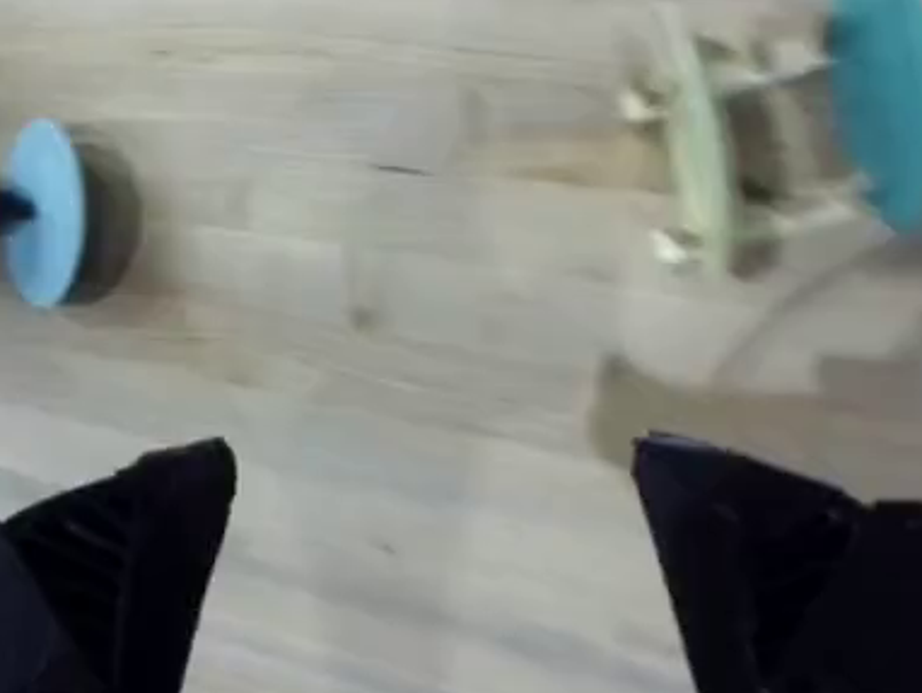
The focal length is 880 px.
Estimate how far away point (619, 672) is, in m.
0.459
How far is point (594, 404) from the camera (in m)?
0.454
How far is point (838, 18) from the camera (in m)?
0.366
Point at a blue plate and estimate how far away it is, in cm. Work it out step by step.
Position in the image: (44, 252)
Opposite edges: (47, 121), (47, 307)
Apparent size = 307 - 121 = 186 px
Actual size ≈ 11.4 cm
Distance from the camera = focal length * actual size / apparent size = 880 * 11.4 / 186 = 53.9 cm
